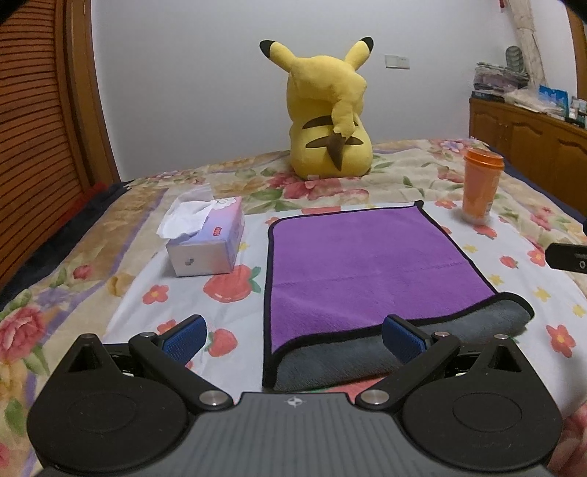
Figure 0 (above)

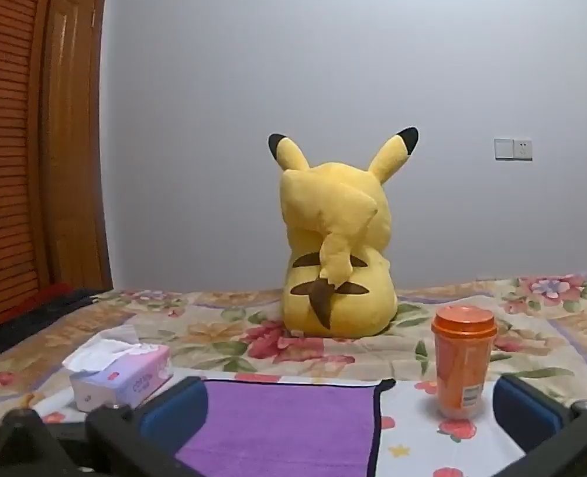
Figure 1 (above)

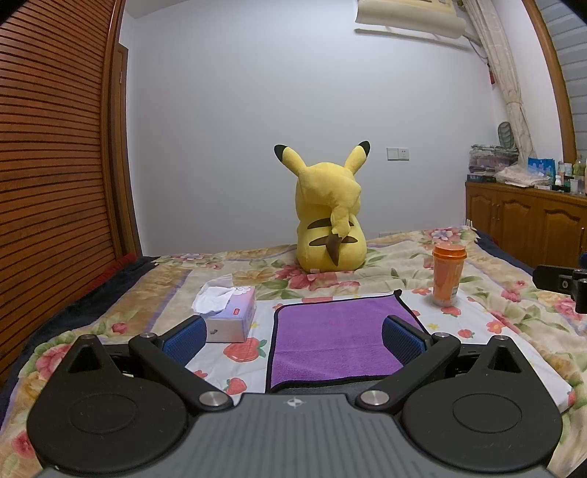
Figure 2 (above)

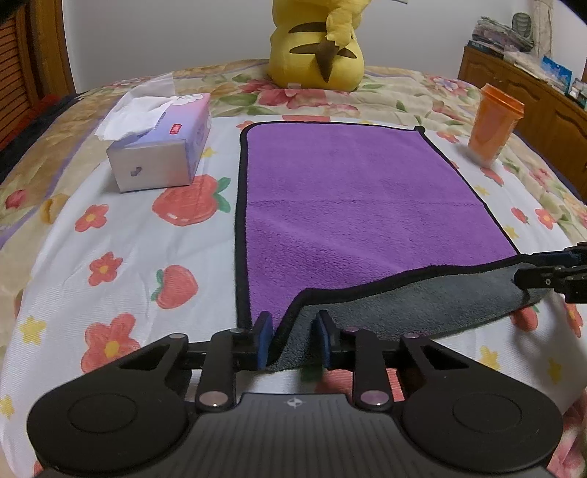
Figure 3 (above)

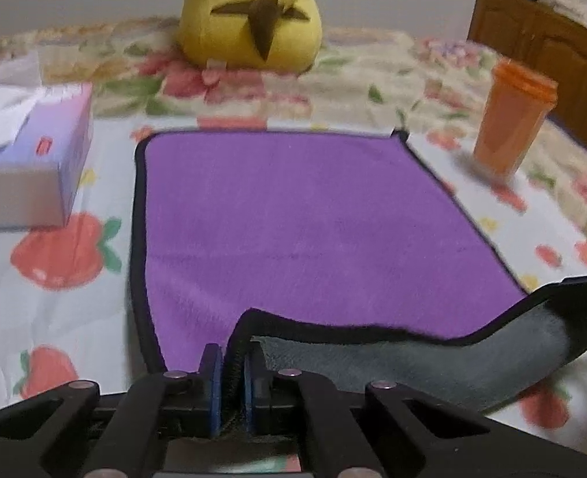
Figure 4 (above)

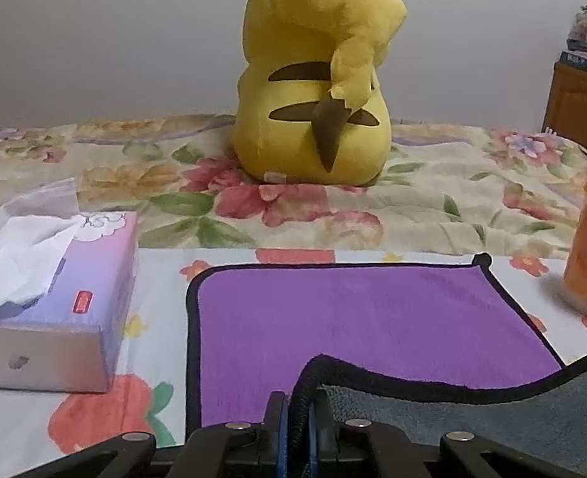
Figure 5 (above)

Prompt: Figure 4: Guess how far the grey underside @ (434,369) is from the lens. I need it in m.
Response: From the lens, the grey underside @ (434,369) is about 0.21 m away.

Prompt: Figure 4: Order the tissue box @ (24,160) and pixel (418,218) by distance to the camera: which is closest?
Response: Between the tissue box @ (24,160) and pixel (418,218), the one more in the foreground is the tissue box @ (24,160).

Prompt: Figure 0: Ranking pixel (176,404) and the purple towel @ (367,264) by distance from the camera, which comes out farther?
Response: When pixel (176,404) and the purple towel @ (367,264) are compared by camera distance, the farther is the purple towel @ (367,264).

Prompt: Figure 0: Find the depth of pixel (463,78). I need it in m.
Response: The depth of pixel (463,78) is 1.37 m.

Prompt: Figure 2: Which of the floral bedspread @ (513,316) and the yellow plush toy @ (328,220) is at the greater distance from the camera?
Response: Of the floral bedspread @ (513,316) and the yellow plush toy @ (328,220), the more remote from the camera is the yellow plush toy.

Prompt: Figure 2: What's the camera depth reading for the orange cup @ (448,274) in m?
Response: The orange cup @ (448,274) sits 0.54 m from the camera.

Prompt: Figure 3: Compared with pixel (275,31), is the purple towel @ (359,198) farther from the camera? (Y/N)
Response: N

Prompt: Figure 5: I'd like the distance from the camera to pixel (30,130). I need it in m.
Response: The distance from the camera to pixel (30,130) comes out to 0.80 m.

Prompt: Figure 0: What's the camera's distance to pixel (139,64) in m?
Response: Seen from the camera, pixel (139,64) lies at a depth of 1.21 m.

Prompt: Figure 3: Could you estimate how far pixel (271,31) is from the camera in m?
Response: Along the camera's viewing axis, pixel (271,31) is 1.14 m out.

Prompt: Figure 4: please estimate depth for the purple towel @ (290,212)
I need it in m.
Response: Looking through the camera, the purple towel @ (290,212) is about 0.34 m away.

